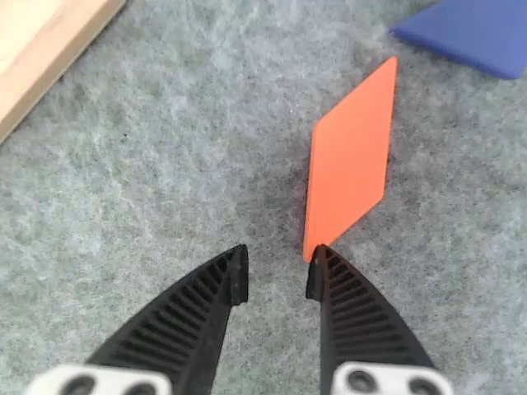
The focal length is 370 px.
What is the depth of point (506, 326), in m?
0.14
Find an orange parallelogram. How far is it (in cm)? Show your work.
Location: (351, 160)
Edges: (309, 155), (387, 162)
Apparent span = √((387 - 309)² + (162 - 155)²) = 78 px
Actual span ≈ 2.7 cm
Distance = focal length · actual span / apparent span = 370 · 2.7 / 78 = 12.8 cm
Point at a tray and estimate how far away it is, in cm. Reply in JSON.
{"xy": [42, 48], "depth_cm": 12.6}
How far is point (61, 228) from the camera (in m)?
0.13
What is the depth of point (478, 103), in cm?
13.4
